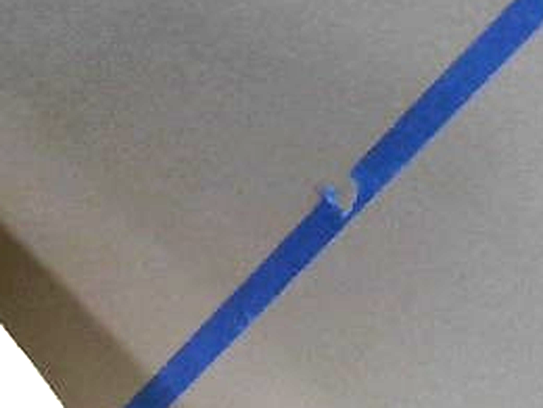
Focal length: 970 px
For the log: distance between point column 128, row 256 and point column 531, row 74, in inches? 5.0
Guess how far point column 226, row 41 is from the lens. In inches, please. 11.0
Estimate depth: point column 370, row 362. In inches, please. 11.2
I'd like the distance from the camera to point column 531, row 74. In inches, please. 10.6
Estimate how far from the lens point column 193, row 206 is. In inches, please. 11.3
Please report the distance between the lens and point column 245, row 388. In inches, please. 11.4
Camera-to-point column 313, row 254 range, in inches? 11.1
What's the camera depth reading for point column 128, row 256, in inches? 11.4
